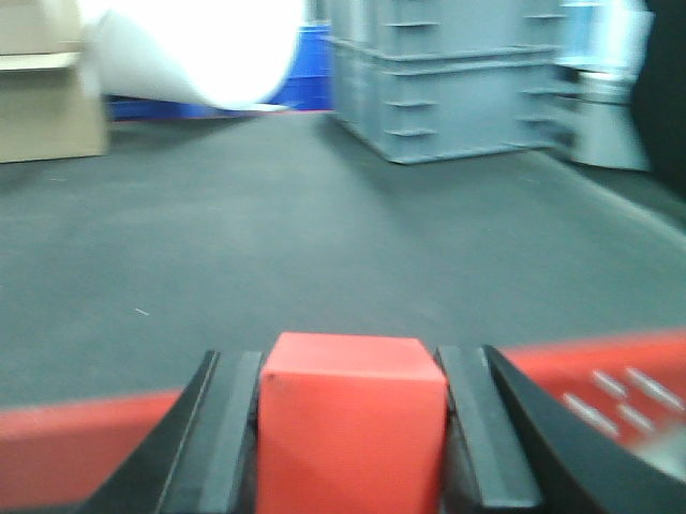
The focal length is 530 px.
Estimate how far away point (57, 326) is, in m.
0.664
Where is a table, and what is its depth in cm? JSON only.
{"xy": [322, 247], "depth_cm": 84.8}
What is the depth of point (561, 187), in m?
1.049
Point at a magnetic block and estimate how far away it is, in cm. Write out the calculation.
Pixel: (352, 412)
Edges: (257, 423), (446, 423)
Apparent size = 446 − 257 = 189 px
True size ≈ 3.2 cm
Depth = focal length × true size ÷ apparent size = 530 × 3.2 ÷ 189 = 9.0 cm
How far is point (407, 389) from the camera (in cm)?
9.2
